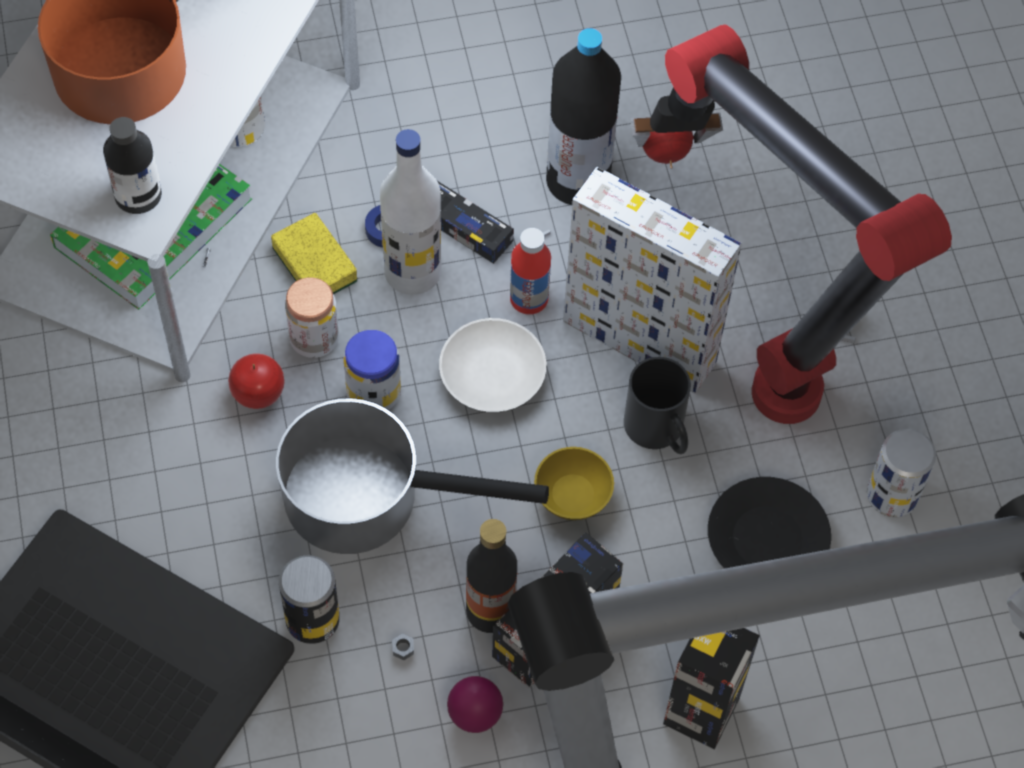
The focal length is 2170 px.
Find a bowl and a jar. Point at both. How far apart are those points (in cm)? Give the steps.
Bowl: at (492, 364), depth ≈ 282.3 cm
Jar: at (311, 317), depth ≈ 273.6 cm
Gap in the image plane ≈ 23.4 cm
Depth gap = 282.3 - 273.6 = 8.7 cm
Distance = √(gap in the image plane² + depth gap²) = √(23.4² + 8.7²) = 25.0 cm
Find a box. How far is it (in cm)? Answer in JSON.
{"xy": [709, 684], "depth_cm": 242.6}
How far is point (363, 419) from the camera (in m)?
2.73
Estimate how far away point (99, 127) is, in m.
2.66
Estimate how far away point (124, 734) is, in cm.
256.2
